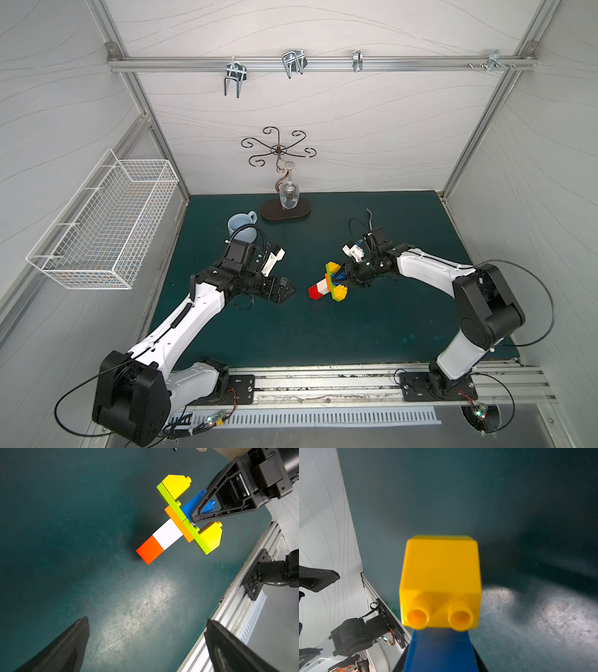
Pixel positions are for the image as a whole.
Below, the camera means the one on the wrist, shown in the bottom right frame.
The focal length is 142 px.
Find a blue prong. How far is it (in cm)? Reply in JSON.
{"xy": [441, 666], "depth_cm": 6.4}
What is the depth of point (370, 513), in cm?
36.5
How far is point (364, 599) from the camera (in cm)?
80.2
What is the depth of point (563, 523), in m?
0.095
